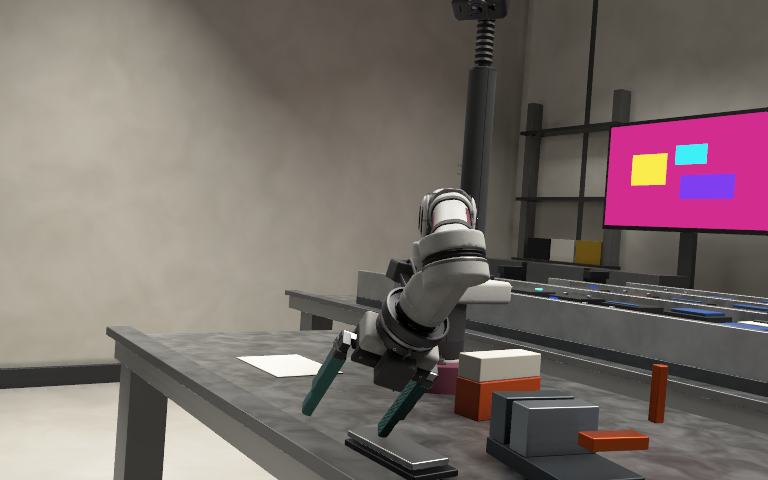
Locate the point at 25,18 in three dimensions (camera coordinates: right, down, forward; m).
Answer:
(-2.197, -1.357, 4.310)

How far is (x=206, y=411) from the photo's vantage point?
1.048 m

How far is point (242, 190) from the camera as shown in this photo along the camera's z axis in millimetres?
5156

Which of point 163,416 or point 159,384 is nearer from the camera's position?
point 159,384

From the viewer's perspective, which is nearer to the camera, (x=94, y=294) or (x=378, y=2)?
(x=94, y=294)

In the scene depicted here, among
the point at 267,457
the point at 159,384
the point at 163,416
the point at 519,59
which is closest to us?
the point at 267,457

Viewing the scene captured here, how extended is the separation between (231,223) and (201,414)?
415.9 centimetres

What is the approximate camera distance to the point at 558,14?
20.940 ft

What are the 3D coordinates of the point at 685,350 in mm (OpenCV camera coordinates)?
(605, 222, 1412)

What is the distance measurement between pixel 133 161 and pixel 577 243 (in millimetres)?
3558

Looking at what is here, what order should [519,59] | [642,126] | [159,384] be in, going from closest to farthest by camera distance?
[159,384]
[642,126]
[519,59]

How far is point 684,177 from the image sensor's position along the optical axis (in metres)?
4.683

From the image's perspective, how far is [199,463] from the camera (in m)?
3.217

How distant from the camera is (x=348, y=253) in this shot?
569.4cm

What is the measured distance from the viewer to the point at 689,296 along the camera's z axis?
233.9 cm

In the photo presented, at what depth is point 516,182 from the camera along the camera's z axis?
670.7cm

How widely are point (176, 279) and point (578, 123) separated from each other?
360.7 cm

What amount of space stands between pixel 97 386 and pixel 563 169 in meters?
4.145

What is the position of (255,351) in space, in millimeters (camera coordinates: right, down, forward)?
(-259, 225, 1420)

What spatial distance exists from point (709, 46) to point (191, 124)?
378.8 cm

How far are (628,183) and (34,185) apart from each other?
398.8 centimetres

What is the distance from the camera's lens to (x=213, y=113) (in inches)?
197.09

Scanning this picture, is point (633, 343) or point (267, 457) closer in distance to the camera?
point (267, 457)
